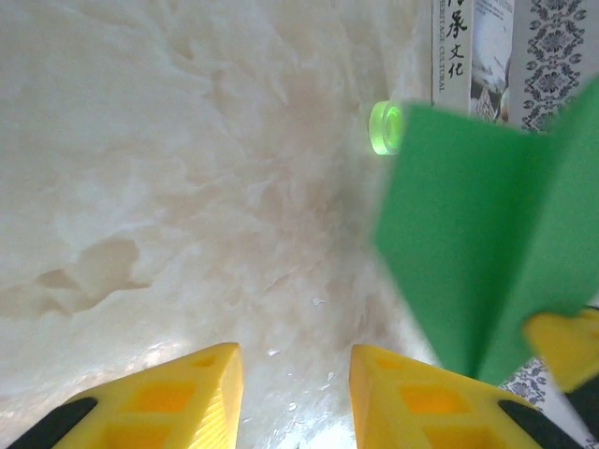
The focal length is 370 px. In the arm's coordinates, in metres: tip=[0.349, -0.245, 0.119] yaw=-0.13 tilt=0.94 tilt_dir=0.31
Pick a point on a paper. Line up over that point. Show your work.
Paper: at (478, 234)
Spot straight below the gripper: (109, 289)
Gap right in the picture ~ 0.169 m
Gap up in the picture ~ 0.018 m
Picture right, in the arm's axes = (cos(yaw), sin(yaw)) = (cos(-0.13), sin(-0.13)) = (0.992, -0.130)
Picture up, in the arm's axes = (-sin(yaw), cos(yaw)) = (0.130, 0.992)
Move = gap right * picture right + gap up * picture up = 0.169 * (0.992, -0.130) + 0.018 * (0.130, 0.992) = (0.170, -0.004) m
Target = tip + move = (0.349, -0.245) + (0.170, -0.004) = (0.519, -0.249) m
Length of the move = sqrt(0.170**2 + (-0.004)**2) = 0.170 m
Lined up to begin with (within 0.02 m)? 0.170 >= 0.02, so no
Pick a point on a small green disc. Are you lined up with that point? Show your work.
Small green disc: at (386, 127)
Spot straight below the gripper: (109, 289)
Gap right in the picture ~ 0.223 m
Gap up in the picture ~ 0.096 m
Picture right, in the arm's axes = (cos(yaw), sin(yaw)) = (cos(-0.13), sin(-0.13)) = (0.992, -0.130)
Picture up, in the arm's axes = (-sin(yaw), cos(yaw)) = (0.130, 0.992)
Move = gap right * picture right + gap up * picture up = 0.223 * (0.992, -0.130) + 0.096 * (0.130, 0.992) = (0.234, 0.066) m
Target = tip + move = (0.349, -0.245) + (0.234, 0.066) = (0.583, -0.179) m
Length of the move = sqrt(0.234**2 + 0.066**2) = 0.243 m
Lined up (within 0.02 m)? 0.243 >= 0.02, so no
